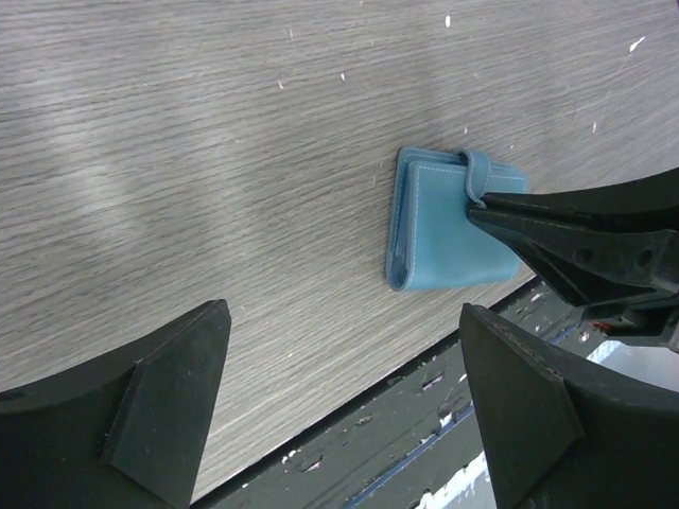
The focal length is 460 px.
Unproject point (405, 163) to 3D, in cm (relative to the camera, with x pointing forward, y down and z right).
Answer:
(24.8, -4.9, 3.6)

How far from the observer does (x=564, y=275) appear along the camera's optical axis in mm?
236

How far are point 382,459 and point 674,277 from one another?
20.1 centimetres

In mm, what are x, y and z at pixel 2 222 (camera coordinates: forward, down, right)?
(157, -11, -115)

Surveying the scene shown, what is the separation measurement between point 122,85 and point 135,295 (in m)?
0.081

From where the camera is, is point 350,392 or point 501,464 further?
point 350,392

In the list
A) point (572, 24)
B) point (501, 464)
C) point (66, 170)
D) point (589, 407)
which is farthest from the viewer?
point (572, 24)

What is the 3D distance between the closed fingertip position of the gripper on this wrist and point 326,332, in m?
0.100

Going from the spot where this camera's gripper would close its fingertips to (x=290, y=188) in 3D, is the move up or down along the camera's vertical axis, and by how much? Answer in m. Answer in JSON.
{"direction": "up", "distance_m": 0.050}

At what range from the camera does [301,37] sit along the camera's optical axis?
0.207 metres

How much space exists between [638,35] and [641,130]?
84mm

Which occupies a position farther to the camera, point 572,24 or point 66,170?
point 572,24

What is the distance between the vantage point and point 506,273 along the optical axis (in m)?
0.298

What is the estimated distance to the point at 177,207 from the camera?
190 millimetres

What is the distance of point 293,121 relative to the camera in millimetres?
213

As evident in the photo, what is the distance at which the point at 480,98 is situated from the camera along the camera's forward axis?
11.08 inches

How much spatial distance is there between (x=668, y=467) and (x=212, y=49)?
0.194 metres

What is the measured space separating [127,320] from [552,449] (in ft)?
0.534

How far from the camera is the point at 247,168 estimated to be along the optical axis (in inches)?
8.04

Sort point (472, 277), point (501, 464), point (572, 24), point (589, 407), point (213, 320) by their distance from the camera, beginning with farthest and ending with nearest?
point (572, 24) > point (472, 277) > point (213, 320) > point (501, 464) > point (589, 407)

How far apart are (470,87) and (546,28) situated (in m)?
0.088

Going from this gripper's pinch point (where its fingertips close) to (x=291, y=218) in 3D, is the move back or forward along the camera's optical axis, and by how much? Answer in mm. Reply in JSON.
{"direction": "forward", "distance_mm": 72}

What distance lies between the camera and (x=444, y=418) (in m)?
0.319

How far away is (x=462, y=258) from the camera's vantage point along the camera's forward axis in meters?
0.272

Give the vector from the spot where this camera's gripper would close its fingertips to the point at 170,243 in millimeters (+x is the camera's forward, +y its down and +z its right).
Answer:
(42, -23, -71)

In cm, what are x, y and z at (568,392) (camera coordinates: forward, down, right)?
(7.7, 2.4, 3.9)

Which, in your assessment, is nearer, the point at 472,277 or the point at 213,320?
the point at 213,320
